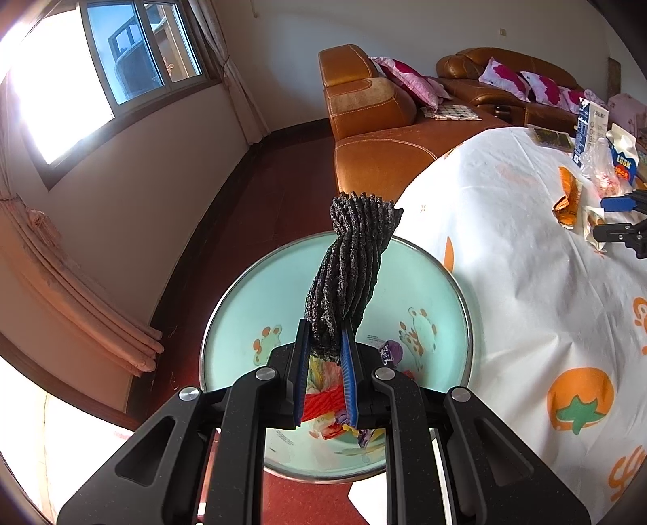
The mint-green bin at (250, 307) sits 0.249 m from the camera.
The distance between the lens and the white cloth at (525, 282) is 0.140 m.
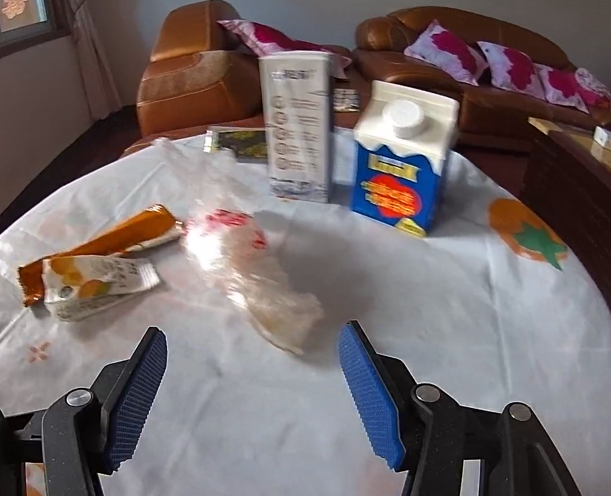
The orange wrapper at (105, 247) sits 0.237 m from the camera.
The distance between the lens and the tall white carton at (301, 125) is 0.271 m.
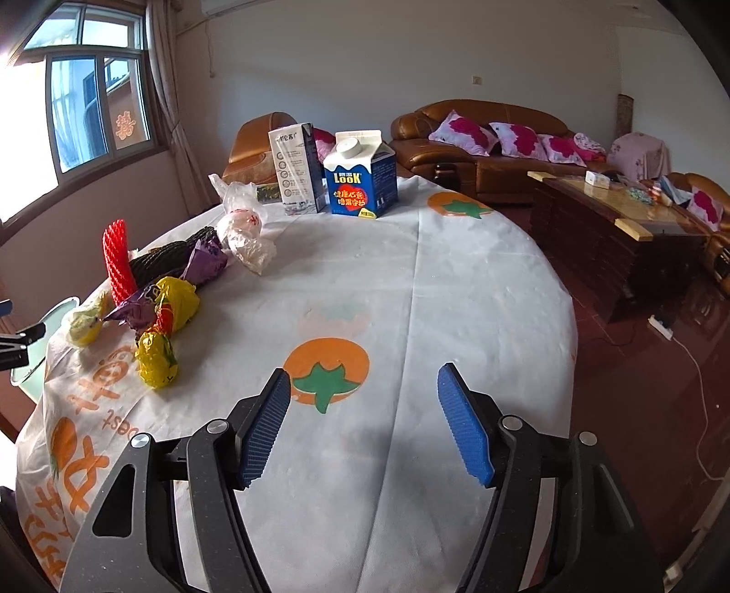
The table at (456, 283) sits 0.210 m from the camera.
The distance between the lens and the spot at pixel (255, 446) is 0.072 m.
